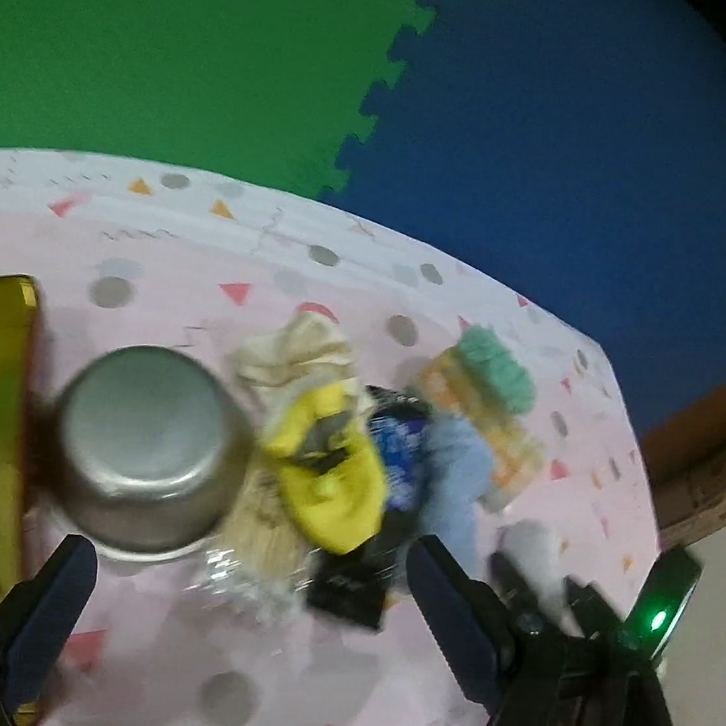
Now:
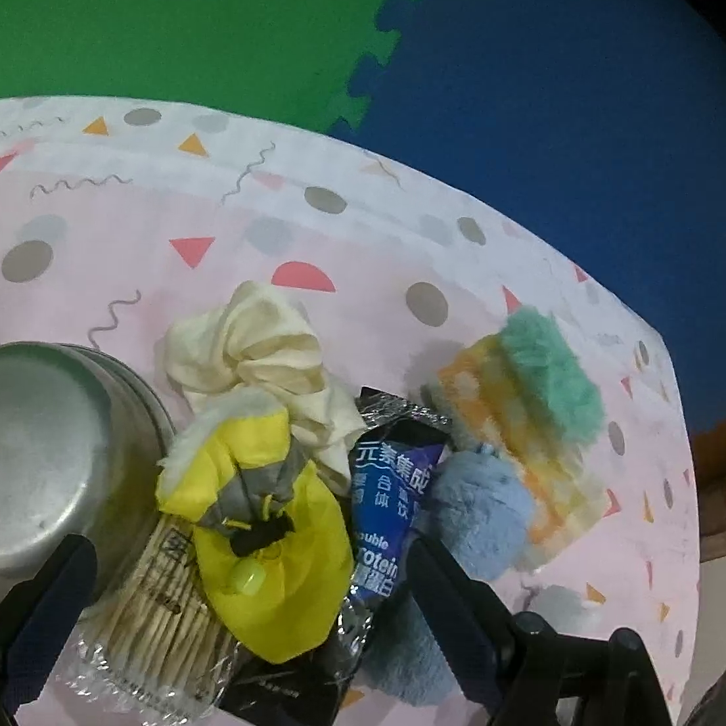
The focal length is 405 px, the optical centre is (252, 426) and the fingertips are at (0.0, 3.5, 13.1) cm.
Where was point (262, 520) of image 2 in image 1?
[333, 450]
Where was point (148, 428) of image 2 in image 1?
[237, 409]
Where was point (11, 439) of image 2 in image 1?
[155, 409]
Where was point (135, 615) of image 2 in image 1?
[246, 531]
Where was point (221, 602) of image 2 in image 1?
[305, 512]
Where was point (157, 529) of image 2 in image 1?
[252, 474]
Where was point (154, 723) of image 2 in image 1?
[262, 615]
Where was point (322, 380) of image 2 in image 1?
[350, 373]
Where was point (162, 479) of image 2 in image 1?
[261, 432]
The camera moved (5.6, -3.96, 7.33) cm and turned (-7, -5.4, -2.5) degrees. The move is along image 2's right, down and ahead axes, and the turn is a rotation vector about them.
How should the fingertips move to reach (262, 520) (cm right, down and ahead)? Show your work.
In image 1: (333, 450)
Lens distortion: small
Corrected for the turn = (333, 450) rotated by (7, 5.4, 2.5) degrees = (374, 405)
Disparity in y = 405 − 520 = -115 px
Pixels from centre = 405 − 426 = -21 px
Depth = (focal length × move down − pixels from centre × move ahead) ÷ disparity = (405 × (-3.96) − (-21) × 7.33) ÷ (-115) = (-1603.8 − (-153.93)) ÷ (-115) = -1449.87 ÷ (-115) = 12.6 cm
Right of the camera = (x − centre x) × depth ÷ focal length = (262 − 252) × 12.6 ÷ 405 = 0.3 cm
Down from the camera = (y − centre y) × depth ÷ focal length = (520 − 426) × 12.6 ÷ 405 = 2.9 cm
Offset = (right, down, depth) − fingertips = (0.3, 2.9, 12.6) − (0.0, 3.5, 13.1) = (0.3, -0.6, -0.5) cm
Between the fingers? yes
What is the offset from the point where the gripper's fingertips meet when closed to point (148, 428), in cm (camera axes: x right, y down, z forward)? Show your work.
In image 1: (237, 409)
Lens distortion: small
Corrected for the turn = (237, 409) rotated by (7, 5.4, 2.5) degrees = (277, 359)
Disparity in x = 277 − 148 = 129 px
Pixels from centre = 277 − 252 = 25 px
Depth = (focal length × move right − pixels from centre × move ahead) ÷ disparity = (405 × 5.6 − 25 × 7.33) ÷ 129 = (2268 − 183.25) ÷ 129 = 2084.75 ÷ 129 = 16.2 cm
Right of the camera = (x − centre x) × depth ÷ focal length = (148 − 252) × 16.2 ÷ 405 = -4.2 cm
Down from the camera = (y − centre y) × depth ÷ focal length = (428 − 426) × 16.2 ÷ 405 = 0.1 cm
Offset = (right, down, depth) − fingertips = (-4.2, 0.1, 16.2) − (0.0, 3.5, 13.1) = (-4.2, -3.4, 3.1) cm
Between the fingers? no
